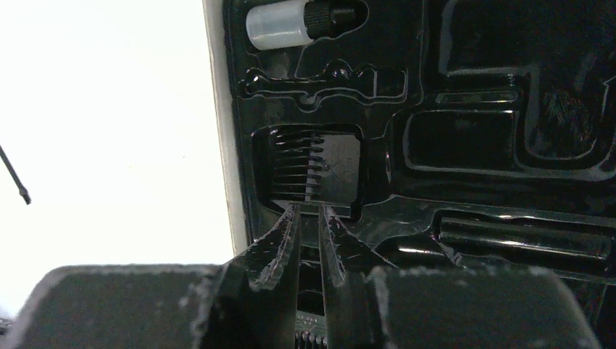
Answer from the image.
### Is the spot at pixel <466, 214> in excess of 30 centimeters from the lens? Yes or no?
no

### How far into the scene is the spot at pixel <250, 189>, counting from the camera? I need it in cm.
18.1

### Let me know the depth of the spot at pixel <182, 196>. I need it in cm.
27.6

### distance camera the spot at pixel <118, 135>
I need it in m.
0.284

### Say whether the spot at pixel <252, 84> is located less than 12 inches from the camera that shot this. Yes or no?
yes

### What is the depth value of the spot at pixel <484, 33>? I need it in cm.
15.1

